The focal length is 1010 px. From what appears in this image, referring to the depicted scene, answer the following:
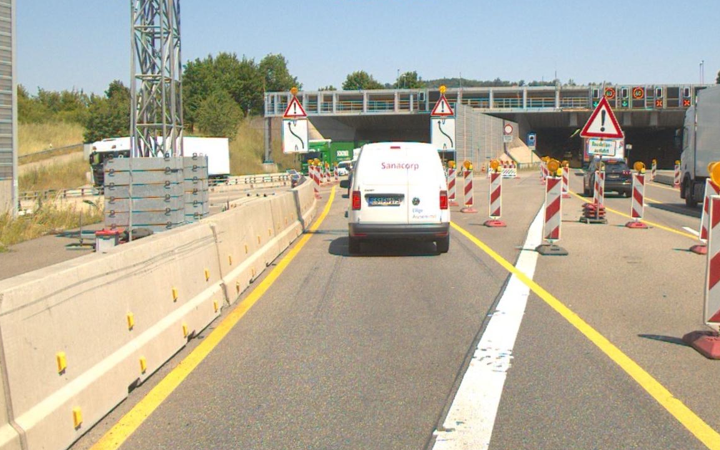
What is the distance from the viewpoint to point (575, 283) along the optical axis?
1277 cm

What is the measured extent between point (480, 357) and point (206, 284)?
3252 mm

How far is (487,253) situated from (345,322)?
7.31 meters

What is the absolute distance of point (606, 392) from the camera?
685 centimetres

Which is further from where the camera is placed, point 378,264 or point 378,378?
point 378,264

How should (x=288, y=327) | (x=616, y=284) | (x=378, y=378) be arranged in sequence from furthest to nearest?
(x=616, y=284) > (x=288, y=327) > (x=378, y=378)

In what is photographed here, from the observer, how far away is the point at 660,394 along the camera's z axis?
6668mm

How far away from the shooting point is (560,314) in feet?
33.4

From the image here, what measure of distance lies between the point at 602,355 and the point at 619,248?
10320 millimetres

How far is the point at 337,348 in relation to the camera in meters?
8.62

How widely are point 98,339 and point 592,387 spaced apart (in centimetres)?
330

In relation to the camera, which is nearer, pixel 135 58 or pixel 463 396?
pixel 463 396

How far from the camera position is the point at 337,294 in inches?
473

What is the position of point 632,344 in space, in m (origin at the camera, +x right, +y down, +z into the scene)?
(2.32, 0.97, 8.49)

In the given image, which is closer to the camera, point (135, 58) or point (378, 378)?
point (378, 378)

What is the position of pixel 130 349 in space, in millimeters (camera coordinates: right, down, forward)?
(-1567, 808, 7093)

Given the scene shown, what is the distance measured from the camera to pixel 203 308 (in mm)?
9608

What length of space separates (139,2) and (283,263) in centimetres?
722

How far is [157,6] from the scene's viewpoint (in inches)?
798

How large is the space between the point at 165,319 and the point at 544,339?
3220 millimetres

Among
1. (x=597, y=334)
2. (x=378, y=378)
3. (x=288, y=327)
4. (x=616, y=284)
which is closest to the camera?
(x=378, y=378)

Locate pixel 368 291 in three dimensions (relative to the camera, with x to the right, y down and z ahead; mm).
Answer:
(102, 759, 12270)

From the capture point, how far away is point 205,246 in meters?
10.3
